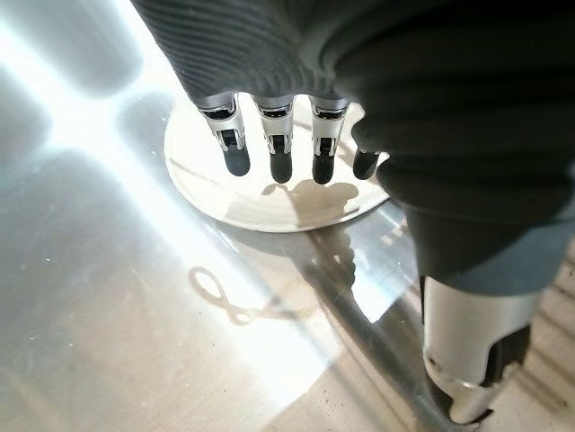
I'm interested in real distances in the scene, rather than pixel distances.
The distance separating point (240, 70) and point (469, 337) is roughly 8.9 centimeters.
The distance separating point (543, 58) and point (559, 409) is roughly 15.8 centimeters.
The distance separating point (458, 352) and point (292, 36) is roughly 8.0 centimeters.
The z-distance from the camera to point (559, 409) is 12.4 centimeters.
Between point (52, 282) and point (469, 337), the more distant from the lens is point (52, 282).
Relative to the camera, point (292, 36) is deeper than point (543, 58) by 2.0 centimeters.
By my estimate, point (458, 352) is 6.6 centimeters from the camera.
